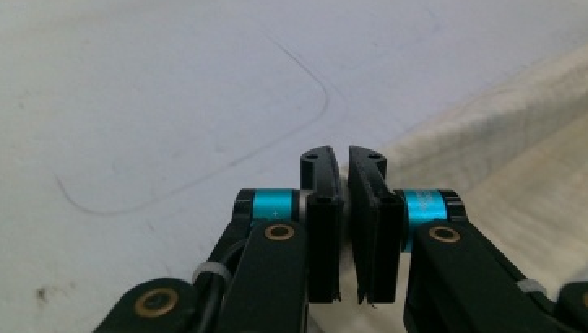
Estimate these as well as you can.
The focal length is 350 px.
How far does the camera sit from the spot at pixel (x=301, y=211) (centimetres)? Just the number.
8.2
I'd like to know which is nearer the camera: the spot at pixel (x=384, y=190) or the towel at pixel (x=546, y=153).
spot at pixel (x=384, y=190)
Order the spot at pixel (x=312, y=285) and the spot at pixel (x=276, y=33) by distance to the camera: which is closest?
spot at pixel (x=312, y=285)
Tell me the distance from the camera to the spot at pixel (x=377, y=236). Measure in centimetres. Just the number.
7.7
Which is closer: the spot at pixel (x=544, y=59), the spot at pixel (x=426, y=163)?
spot at pixel (x=426, y=163)
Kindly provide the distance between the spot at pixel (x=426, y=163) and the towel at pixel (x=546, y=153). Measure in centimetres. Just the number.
10.2
